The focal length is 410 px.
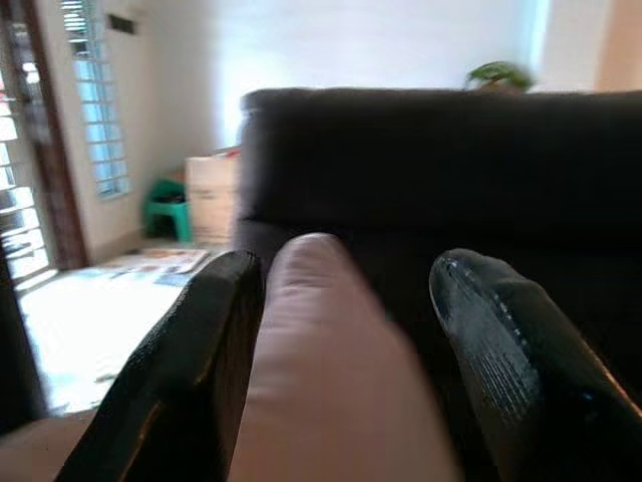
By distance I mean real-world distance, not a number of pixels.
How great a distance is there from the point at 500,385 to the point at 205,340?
0.160 ft

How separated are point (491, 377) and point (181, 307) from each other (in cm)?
5.5

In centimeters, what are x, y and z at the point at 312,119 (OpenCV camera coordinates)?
(-2.0, -18.5, 63.5)

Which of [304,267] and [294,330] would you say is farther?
[304,267]

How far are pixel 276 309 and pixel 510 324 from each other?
24.3 centimetres

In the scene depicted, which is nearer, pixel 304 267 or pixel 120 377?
pixel 120 377

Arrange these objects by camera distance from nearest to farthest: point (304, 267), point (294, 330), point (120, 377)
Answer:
point (120, 377), point (294, 330), point (304, 267)

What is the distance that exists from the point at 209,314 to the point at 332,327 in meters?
0.247

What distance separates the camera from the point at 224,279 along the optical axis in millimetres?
75

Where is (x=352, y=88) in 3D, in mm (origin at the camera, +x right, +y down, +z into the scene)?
(44, -240, 653)

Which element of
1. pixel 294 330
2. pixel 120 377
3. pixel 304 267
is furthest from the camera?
pixel 304 267

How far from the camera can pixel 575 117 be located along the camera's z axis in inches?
25.62

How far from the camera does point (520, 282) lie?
7.3 centimetres

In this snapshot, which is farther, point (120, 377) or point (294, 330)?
point (294, 330)

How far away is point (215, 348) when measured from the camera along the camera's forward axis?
6.0 cm

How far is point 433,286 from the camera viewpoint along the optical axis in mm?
104

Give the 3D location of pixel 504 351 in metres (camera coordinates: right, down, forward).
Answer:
(0.029, 0.018, 0.066)

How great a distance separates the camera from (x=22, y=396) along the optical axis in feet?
2.753

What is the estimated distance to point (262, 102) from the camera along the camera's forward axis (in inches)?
25.78

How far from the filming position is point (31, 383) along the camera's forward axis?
84.2cm

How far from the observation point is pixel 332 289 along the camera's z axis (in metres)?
0.362

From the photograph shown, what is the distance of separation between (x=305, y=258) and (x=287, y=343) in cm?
14.2
